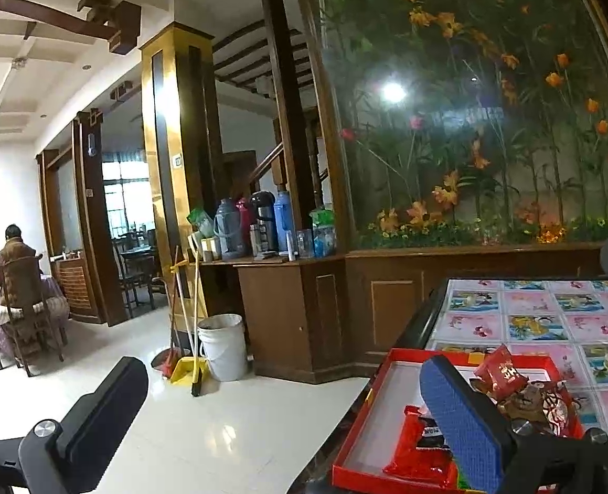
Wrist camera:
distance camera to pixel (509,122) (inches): 50.5
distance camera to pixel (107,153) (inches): 152.3
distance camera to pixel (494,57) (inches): 48.3
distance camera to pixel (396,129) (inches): 60.9
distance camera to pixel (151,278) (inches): 155.1
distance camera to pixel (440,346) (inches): 20.5
